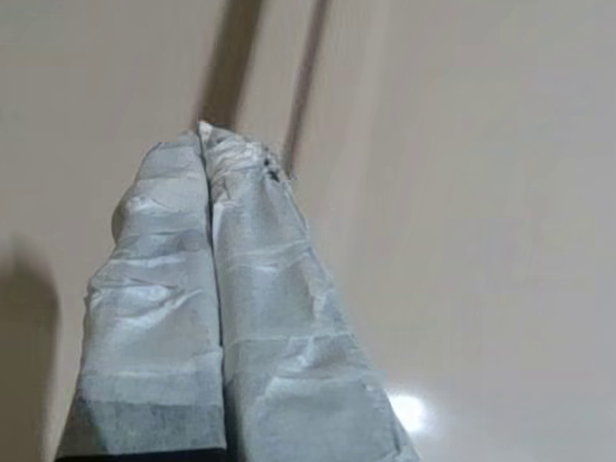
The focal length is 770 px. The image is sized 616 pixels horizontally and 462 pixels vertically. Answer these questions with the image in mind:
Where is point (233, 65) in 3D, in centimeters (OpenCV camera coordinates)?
(-2.5, -5.6, 25.3)

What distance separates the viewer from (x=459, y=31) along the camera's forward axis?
0.278 m

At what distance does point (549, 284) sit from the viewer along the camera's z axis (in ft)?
0.856

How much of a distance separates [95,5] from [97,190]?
0.067 m

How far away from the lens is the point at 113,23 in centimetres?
24.5

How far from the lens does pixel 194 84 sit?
0.248 meters

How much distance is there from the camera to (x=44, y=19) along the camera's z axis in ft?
0.782

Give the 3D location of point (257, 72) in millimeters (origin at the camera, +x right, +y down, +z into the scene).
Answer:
(-18, -53, 254)

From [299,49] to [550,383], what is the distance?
13.1 cm

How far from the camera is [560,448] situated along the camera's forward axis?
246mm

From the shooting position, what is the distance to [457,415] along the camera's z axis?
24.1 centimetres

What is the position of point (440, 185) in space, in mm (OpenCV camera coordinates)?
(41, -15, 260)

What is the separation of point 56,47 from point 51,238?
2.64 inches

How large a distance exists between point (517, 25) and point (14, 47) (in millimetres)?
175

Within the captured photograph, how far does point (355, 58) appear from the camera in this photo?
0.265 metres

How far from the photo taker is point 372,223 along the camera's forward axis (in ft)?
0.804

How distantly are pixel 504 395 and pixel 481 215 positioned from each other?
5.6 centimetres

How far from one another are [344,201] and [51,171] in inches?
3.66
